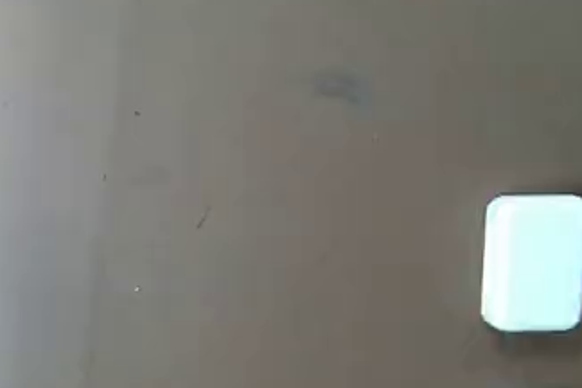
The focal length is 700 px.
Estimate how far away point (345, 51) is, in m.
0.543
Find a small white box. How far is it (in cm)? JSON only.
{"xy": [536, 252], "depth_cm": 54.0}
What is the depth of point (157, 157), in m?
0.555
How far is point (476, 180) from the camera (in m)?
0.565
